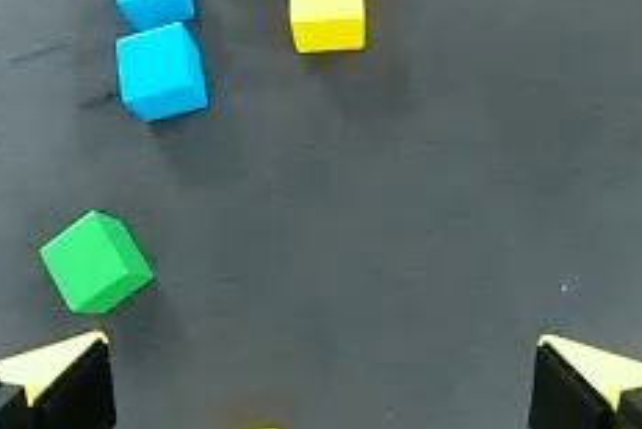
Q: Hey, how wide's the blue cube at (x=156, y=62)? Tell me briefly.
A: About 3.5 centimetres across.
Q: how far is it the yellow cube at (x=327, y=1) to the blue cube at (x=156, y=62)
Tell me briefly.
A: Approximately 7.5 centimetres.
